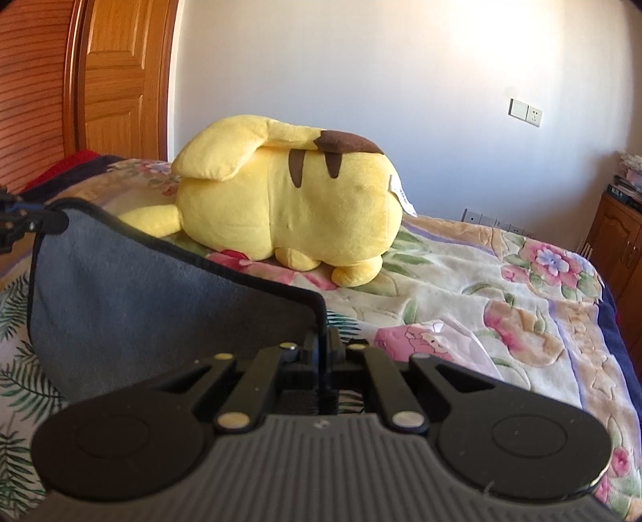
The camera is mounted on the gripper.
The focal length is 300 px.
How broad is the yellow plush toy? In centimeters, please. A rough figure will do. Tell me briefly.
Answer:
The yellow plush toy: about 21 cm.
I'd like the distance from the camera to the yellow plush toy. In centimeters, please. A rough figure will do. Tell me briefly.
Answer:
Roughly 41 cm.
